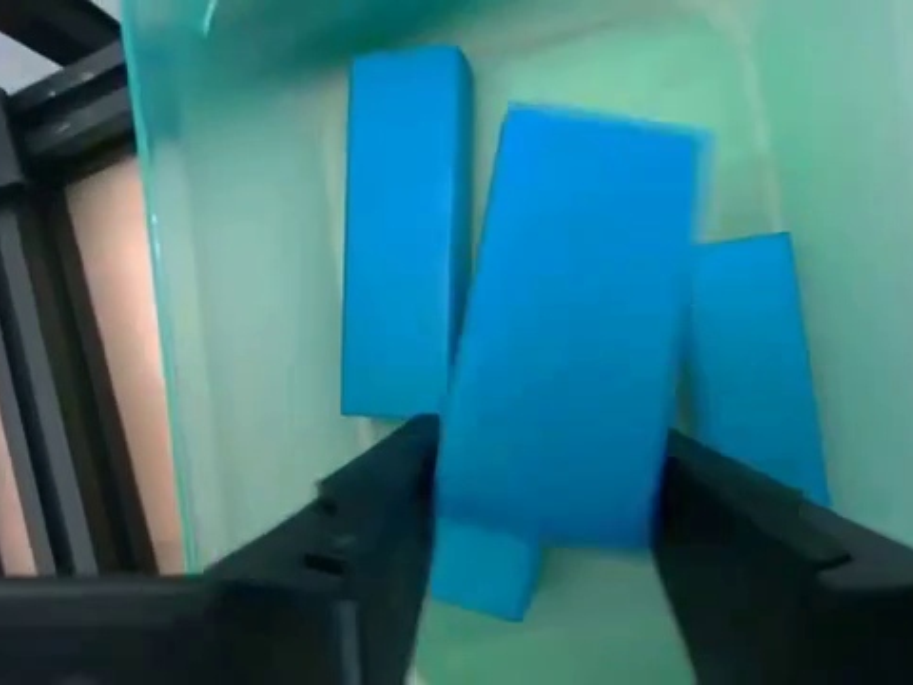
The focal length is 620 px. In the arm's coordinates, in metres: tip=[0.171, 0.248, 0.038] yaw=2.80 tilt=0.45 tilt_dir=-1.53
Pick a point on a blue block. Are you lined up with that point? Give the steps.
Blue block: pixel (573, 326)
Spot straight below the gripper: (539, 455)
Error right in the image ≈ 0.007 m
Error up in the image ≈ 0.019 m
Image right, in the arm's axes = (cos(yaw), sin(yaw)) = (cos(2.80), sin(2.80)) = (-0.942, 0.335)
Image up, in the arm's axes = (-sin(yaw), cos(yaw)) = (-0.335, -0.942)
Move = error right × image right + error up × image up = 0.007 × (-0.942, 0.335) + 0.019 × (-0.335, -0.942) = (-0.013, -0.016) m
Goal = tip + move = (0.171, 0.248) + (-0.013, -0.016) = (0.158, 0.232) m
Distance to move = √((-0.013)² + (-0.016)²) = 0.021 m
Lined up (within 0.02 m)? 0.021 ≥ 0.02, so no
